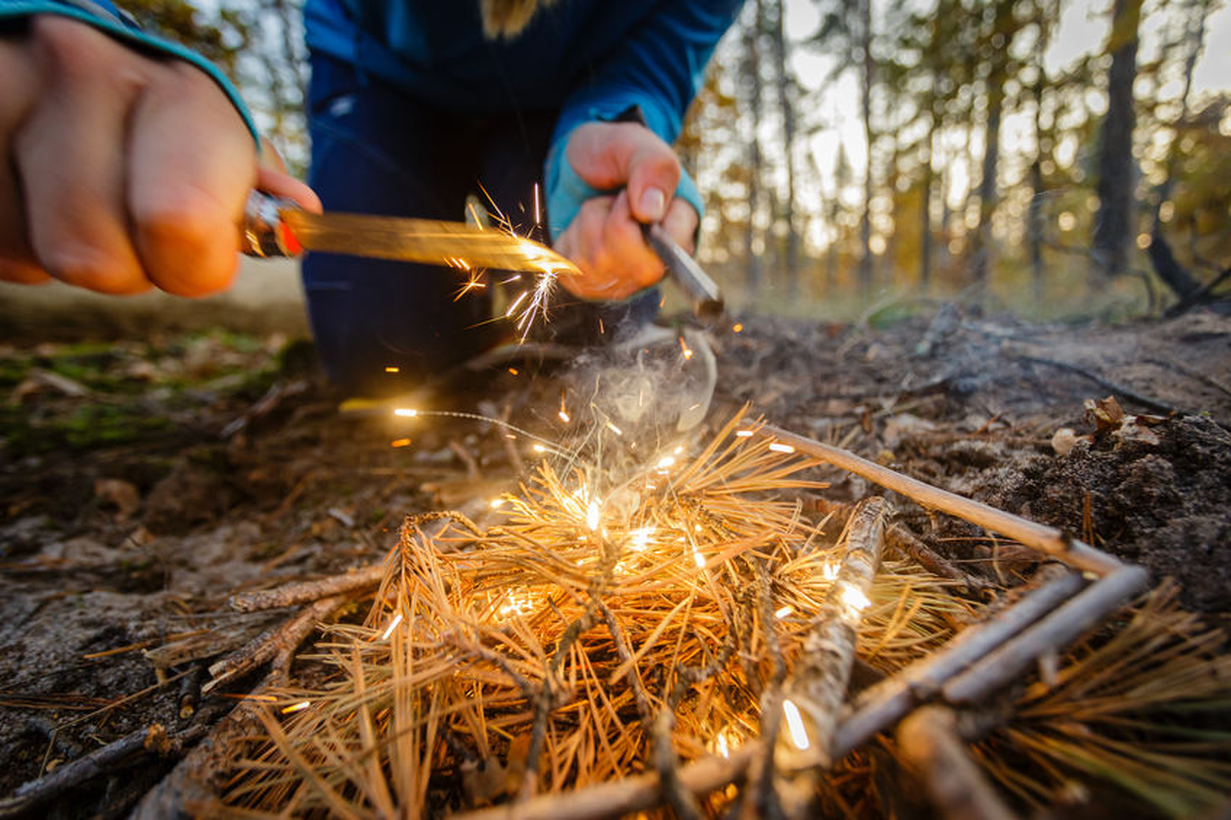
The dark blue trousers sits 0.527 m from the camera.
